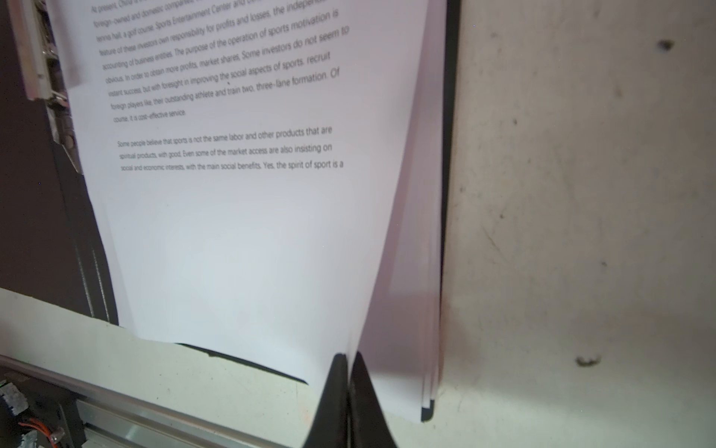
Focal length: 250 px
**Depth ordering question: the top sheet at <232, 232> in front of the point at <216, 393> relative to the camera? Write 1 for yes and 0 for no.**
1

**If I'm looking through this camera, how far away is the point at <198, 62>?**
approx. 12.0 cm

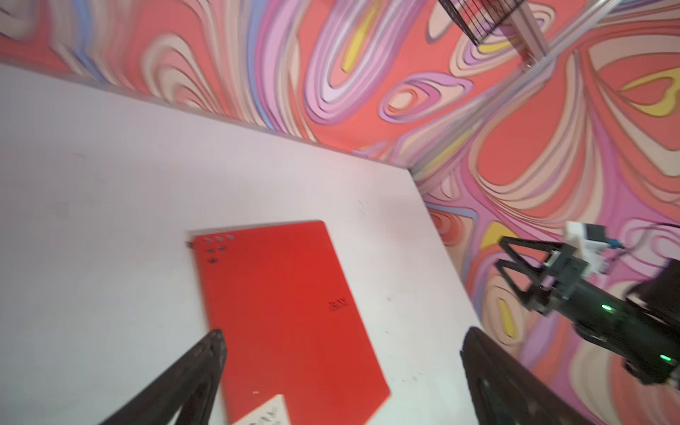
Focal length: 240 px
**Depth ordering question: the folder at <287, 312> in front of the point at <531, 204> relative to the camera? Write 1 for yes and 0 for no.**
1

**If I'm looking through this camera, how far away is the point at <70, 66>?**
approx. 37.5 cm

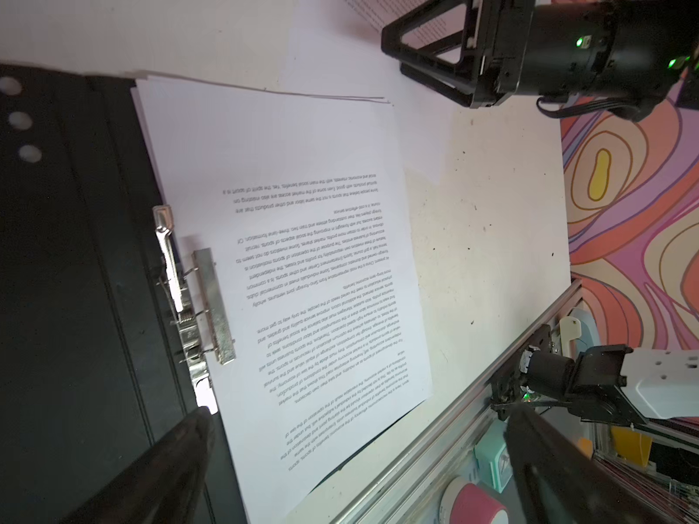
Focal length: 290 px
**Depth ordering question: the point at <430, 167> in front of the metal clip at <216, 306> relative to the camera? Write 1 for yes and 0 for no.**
0

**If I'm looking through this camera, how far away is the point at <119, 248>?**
approx. 17.5 cm

